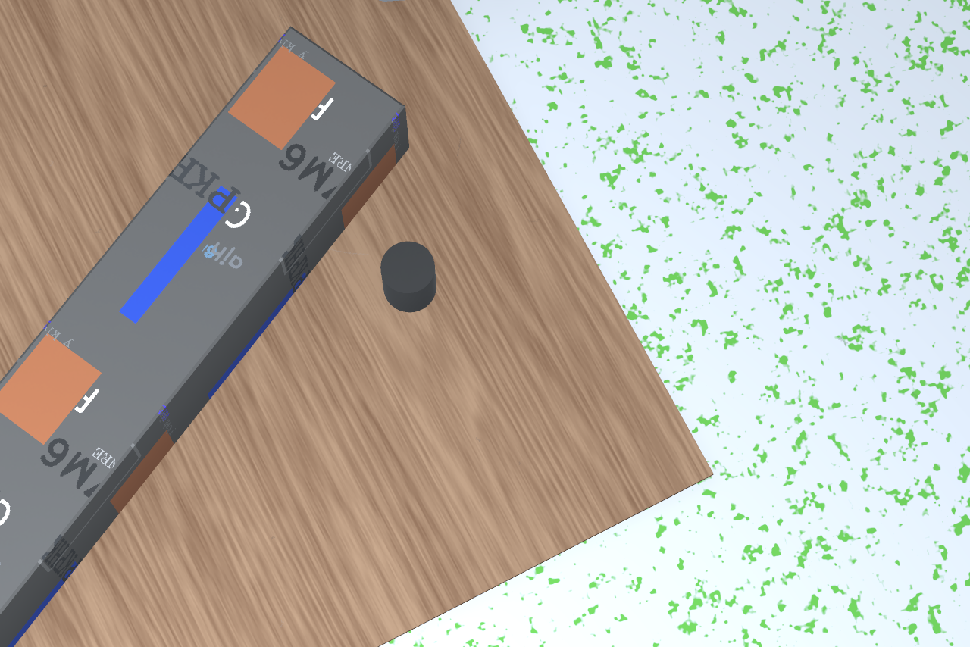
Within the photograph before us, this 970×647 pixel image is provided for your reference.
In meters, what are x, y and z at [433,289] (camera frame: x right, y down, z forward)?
(-0.016, -0.011, 0.796)

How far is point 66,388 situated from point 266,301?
67 mm

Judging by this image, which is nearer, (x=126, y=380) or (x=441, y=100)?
(x=126, y=380)

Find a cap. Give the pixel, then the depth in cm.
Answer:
[408, 276], 78.4 cm

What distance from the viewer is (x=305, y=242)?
30.63 inches

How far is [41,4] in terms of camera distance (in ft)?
2.73

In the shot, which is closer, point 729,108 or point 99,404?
point 99,404

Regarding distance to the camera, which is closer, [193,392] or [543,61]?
[193,392]

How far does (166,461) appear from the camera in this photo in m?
0.79

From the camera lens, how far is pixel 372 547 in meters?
0.78

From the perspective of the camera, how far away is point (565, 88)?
82.5cm

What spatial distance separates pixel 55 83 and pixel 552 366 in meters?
0.18

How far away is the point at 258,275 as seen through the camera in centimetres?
76.6

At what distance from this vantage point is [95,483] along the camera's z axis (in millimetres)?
749

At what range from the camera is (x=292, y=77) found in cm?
78.3

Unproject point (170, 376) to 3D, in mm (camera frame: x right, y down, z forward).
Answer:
(-93, 16, 757)

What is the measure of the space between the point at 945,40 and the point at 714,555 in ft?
0.61

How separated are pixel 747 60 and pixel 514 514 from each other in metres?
0.17
